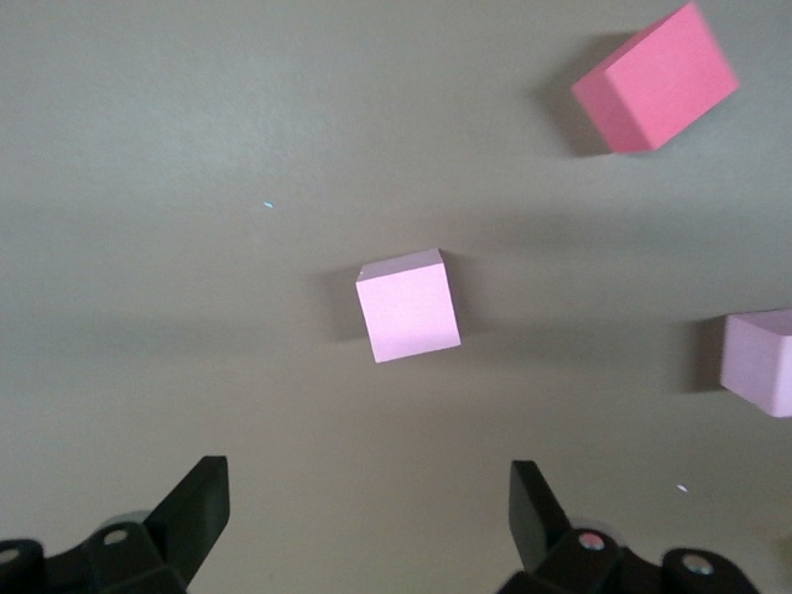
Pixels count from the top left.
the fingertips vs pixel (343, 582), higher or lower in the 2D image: Higher.
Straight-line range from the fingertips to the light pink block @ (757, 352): 34.3cm.
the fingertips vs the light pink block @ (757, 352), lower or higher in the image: Lower.
